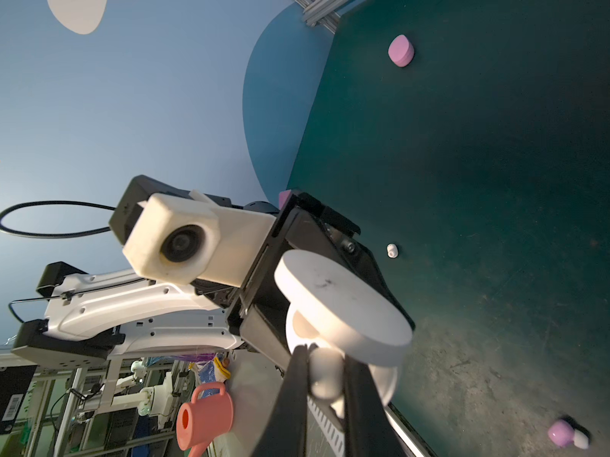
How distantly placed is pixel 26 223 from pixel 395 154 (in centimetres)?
78.4

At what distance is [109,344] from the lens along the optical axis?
39.3cm

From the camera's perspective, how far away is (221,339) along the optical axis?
48.2 centimetres

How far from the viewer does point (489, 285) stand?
30.6 centimetres

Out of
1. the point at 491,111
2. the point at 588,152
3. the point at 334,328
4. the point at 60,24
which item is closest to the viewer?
the point at 334,328

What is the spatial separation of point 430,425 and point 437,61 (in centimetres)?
51.8

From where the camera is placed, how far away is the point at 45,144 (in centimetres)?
55.4

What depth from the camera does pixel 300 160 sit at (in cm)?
74.5

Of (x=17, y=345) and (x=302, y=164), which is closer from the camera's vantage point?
(x=17, y=345)

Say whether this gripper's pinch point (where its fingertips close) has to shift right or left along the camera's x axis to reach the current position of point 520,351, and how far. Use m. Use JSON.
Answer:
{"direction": "right", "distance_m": 0.228}

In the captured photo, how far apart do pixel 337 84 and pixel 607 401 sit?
2.255 feet

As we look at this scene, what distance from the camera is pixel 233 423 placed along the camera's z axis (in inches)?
30.39

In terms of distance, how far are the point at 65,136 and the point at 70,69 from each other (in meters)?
0.13

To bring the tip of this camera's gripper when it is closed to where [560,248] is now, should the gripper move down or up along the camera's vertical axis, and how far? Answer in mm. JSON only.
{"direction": "up", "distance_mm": 23}

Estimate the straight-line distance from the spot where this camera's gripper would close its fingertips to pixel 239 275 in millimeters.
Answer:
95

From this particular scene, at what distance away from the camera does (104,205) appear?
0.64 metres

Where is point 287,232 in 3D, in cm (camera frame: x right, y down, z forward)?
(-1.0, 0.1, 16.1)

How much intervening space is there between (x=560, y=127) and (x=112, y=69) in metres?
0.80

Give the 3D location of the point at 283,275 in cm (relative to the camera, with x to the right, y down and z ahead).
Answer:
(-0.7, 1.6, 9.6)

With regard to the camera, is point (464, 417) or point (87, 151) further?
point (87, 151)

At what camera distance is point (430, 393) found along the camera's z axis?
347mm

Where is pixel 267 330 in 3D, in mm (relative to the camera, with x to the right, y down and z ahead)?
(-20, 52, 148)

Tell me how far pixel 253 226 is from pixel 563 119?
35.9 centimetres

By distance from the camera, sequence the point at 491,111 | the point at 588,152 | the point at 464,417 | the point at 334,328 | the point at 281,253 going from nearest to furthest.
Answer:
the point at 334,328 < the point at 281,253 < the point at 588,152 < the point at 464,417 < the point at 491,111

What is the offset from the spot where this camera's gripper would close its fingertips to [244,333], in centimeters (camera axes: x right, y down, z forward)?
(-4.0, 1.6, 6.5)

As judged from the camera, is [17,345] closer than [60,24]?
Yes

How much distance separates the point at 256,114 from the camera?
72.4 centimetres
